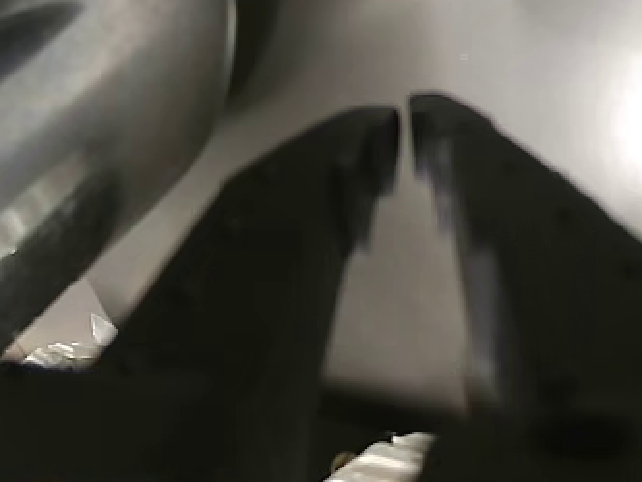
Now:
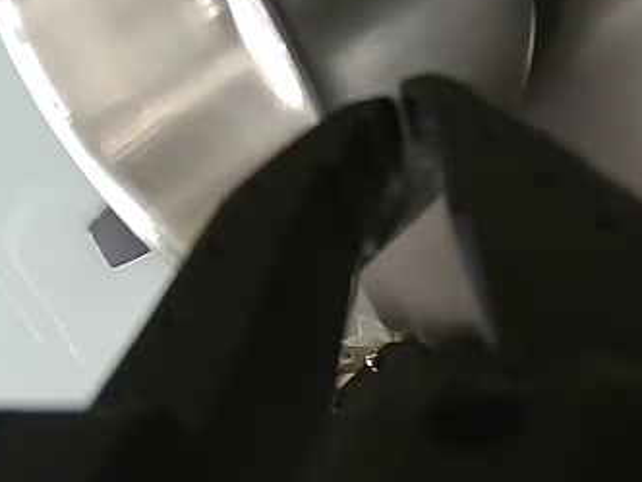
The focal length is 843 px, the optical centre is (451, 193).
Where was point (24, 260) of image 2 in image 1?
out of view
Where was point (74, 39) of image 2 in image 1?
out of view
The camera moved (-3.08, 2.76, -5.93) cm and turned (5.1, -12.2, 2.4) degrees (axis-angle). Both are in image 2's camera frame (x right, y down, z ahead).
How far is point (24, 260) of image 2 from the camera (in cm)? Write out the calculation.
Same point in image 1: out of view, so can't triangulate
Depth by eye ~ 53.9 cm
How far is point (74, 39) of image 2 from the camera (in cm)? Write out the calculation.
Same point in image 1: out of view, so can't triangulate
Depth by eye ~ 31.8 cm
